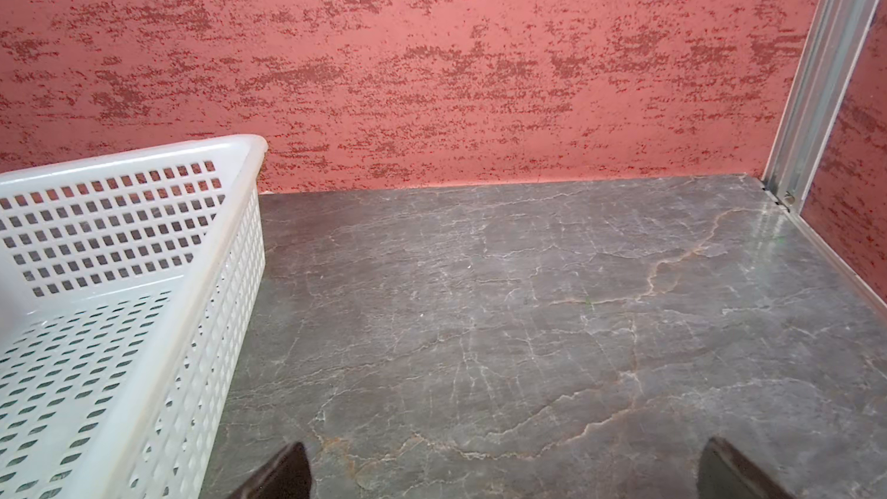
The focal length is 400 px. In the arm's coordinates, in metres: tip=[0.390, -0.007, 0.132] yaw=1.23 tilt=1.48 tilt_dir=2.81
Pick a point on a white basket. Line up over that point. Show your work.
White basket: pixel (101, 261)
Going straight down, the gripper lands: below the image
Gap right in the image ≈ -0.356 m
Gap up in the image ≈ 0.239 m
Image right, in the arm's axes = (cos(yaw), sin(yaw)) = (cos(1.23), sin(1.23)) = (0.334, 0.942)
Image up, in the arm's axes = (-sin(yaw), cos(yaw)) = (-0.942, 0.334)
Move = gap right × image right + gap up × image up = -0.356 × (0.334, 0.942) + 0.239 × (-0.942, 0.334) = (-0.344, -0.256) m
New position = tip + move = (0.390, -0.007) + (-0.344, -0.256) = (0.046, -0.263) m
Length of the move = √((-0.344)² + (-0.256)²) = 0.429 m
Already lined up (within 0.02 m)? 0.429 ≥ 0.02, so no
